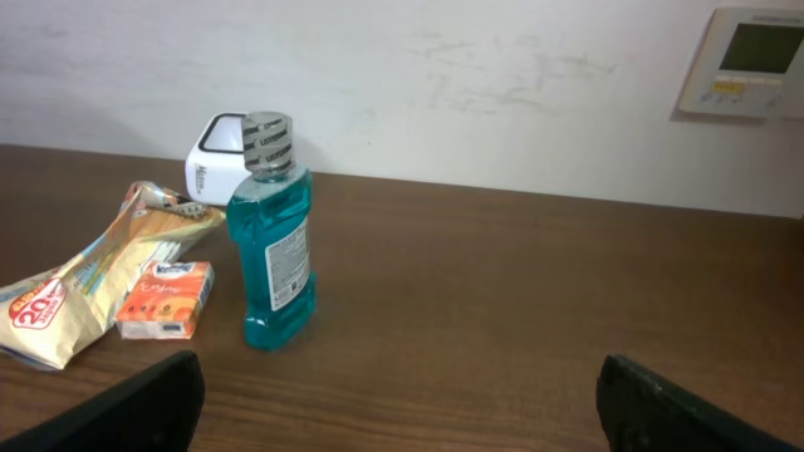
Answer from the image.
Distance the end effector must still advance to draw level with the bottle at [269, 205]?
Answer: approximately 6.7 in
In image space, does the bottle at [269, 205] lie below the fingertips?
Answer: no
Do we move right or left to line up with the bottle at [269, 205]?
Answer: left
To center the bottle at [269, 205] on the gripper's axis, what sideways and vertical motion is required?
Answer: left by 3.3 in, then down by 1.0 in
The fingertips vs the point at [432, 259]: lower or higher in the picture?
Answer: lower
